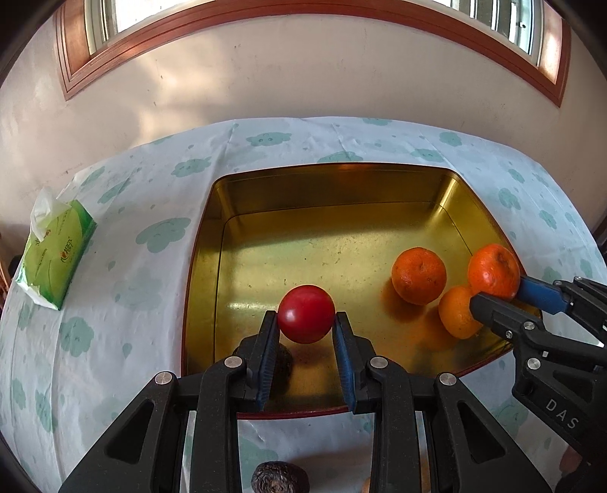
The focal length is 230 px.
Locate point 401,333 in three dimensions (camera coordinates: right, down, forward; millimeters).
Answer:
(69, 55, 152)

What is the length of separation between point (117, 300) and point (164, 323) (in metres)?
0.067

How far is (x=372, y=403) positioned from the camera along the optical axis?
0.206ft

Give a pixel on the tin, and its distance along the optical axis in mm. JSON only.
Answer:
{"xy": [470, 197], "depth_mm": 175}

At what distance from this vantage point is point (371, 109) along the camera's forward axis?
17.77 inches

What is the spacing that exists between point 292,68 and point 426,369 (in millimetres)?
550

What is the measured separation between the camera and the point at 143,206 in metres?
0.242

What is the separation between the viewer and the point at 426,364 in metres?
0.137

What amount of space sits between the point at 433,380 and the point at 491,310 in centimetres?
7.1

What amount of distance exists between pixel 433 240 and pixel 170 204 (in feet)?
0.952

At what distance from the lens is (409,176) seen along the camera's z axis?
0.201 m

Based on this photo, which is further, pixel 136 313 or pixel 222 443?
pixel 136 313

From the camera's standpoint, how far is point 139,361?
13.5 centimetres

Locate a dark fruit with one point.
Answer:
(280, 477)

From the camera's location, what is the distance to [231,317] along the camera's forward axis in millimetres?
160

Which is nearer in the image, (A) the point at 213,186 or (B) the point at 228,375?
(B) the point at 228,375

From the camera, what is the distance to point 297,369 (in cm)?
13.9

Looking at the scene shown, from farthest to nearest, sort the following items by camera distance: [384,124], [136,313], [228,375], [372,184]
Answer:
[384,124] → [372,184] → [136,313] → [228,375]

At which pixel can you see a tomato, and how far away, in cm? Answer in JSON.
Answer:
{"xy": [305, 319], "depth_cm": 10.4}

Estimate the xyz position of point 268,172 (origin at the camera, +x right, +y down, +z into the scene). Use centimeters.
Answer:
(-3.0, -7.1, 18.6)
